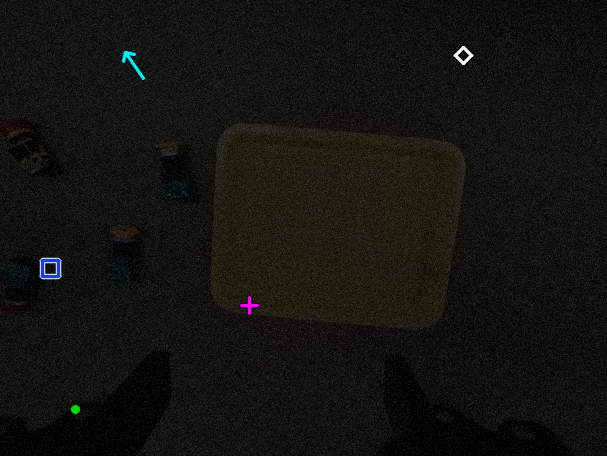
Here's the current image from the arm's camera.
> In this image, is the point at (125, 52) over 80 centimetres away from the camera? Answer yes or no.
No
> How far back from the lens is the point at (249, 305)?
53.3 centimetres, roughly.
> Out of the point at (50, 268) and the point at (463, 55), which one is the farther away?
The point at (50, 268), it's more distant.
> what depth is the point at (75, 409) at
The depth is 10.5 centimetres.
